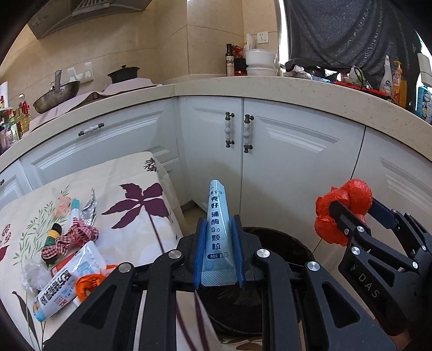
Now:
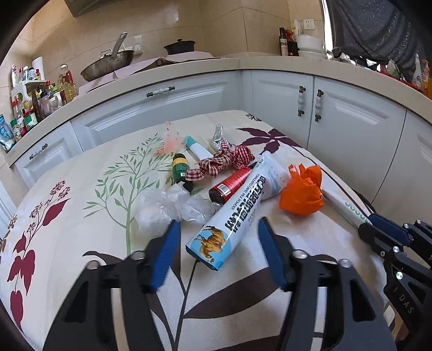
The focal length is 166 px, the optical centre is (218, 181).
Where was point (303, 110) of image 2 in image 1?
[233, 140]
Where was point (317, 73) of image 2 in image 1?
[246, 95]
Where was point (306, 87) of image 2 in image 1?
[234, 113]
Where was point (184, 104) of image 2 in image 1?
[116, 140]
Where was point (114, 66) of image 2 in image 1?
[59, 100]
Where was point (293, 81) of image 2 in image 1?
[223, 106]
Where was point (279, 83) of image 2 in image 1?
[210, 110]
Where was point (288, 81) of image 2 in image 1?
[218, 107]
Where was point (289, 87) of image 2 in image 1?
[219, 114]
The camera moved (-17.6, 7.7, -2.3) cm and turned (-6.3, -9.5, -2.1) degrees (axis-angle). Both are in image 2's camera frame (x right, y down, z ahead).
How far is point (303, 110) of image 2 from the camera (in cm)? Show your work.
Same point in image 1: (233, 140)
Lens distortion: too large to triangulate
Depth by eye: about 52.2 cm
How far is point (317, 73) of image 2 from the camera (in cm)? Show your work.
Same point in image 1: (246, 95)
Lens distortion: too large to triangulate
Depth by eye: about 37.6 cm
